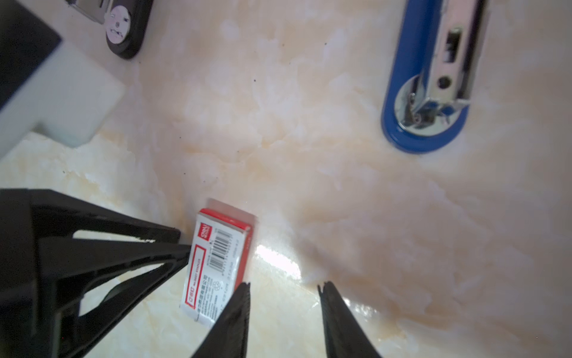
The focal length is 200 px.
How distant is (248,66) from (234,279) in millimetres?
136

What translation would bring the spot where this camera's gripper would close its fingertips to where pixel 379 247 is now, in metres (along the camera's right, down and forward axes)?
(0.054, -0.015, 0.019)

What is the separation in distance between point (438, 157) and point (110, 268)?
172 mm

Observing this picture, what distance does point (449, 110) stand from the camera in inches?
3.32

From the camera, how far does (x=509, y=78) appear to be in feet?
0.31

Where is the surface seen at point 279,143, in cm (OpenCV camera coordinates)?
(-0.3, -2.2, 13.2)

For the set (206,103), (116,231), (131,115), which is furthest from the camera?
(131,115)

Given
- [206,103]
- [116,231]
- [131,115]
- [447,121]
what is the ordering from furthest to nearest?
[131,115], [206,103], [116,231], [447,121]

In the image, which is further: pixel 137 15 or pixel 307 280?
pixel 137 15

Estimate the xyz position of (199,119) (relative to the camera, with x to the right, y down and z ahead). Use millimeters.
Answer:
(-65, -42, 152)

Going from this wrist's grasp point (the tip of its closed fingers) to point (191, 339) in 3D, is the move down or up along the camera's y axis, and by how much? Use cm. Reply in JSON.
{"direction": "down", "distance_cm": 6.7}

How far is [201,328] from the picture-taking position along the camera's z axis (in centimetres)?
15.4

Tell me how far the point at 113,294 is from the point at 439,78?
0.20 m

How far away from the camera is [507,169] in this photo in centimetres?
9.5

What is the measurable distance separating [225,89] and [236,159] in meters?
0.05

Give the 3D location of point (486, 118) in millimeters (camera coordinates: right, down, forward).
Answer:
(98, -28, 98)

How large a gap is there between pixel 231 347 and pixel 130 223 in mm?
106

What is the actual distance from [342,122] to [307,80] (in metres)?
0.03

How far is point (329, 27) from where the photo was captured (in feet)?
0.40

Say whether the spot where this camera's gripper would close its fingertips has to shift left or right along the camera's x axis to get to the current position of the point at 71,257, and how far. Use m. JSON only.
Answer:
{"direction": "left", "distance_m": 0.087}

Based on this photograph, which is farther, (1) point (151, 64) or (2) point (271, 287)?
(1) point (151, 64)

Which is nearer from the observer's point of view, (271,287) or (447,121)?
(447,121)

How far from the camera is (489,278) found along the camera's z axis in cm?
9.8

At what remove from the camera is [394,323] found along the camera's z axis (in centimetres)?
11.2

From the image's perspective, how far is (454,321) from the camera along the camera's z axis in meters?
0.10

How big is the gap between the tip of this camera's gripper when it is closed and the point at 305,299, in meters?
0.04

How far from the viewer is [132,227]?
129 millimetres
